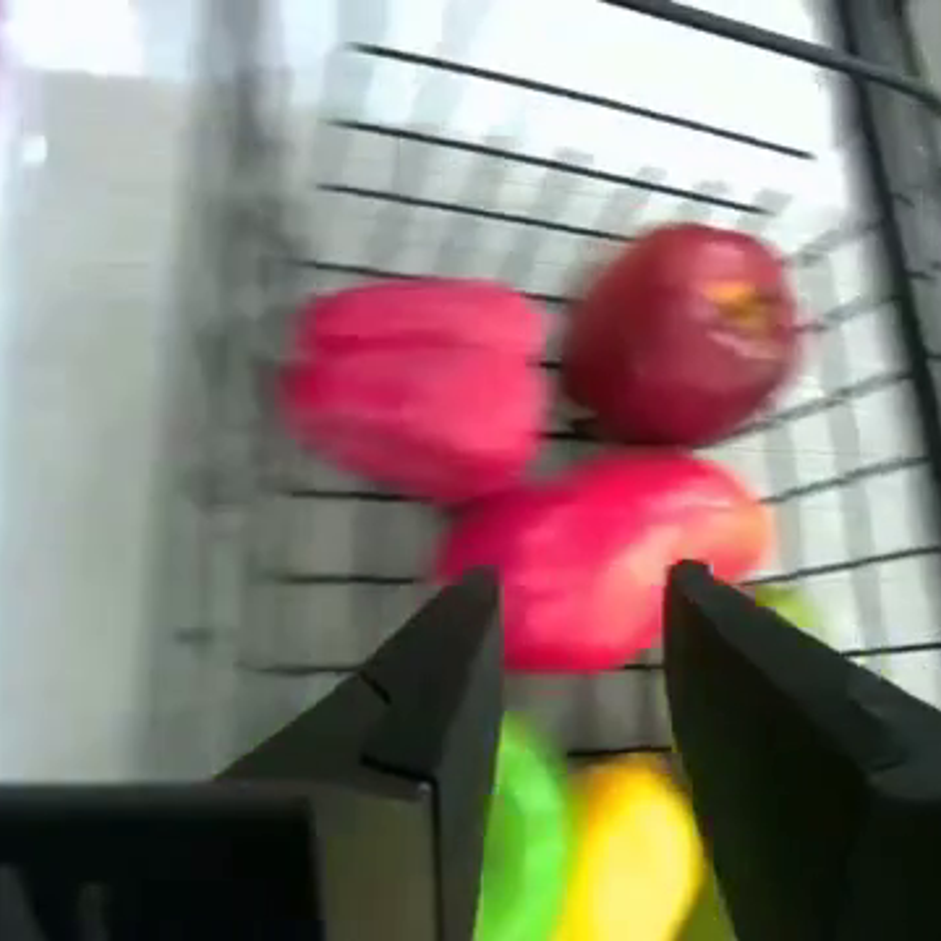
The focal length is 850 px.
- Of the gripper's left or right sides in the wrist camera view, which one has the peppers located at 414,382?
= left
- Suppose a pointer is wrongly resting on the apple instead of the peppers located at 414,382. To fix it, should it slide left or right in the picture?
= left
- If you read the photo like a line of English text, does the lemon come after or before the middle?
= after
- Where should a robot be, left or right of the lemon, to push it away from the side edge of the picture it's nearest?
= right
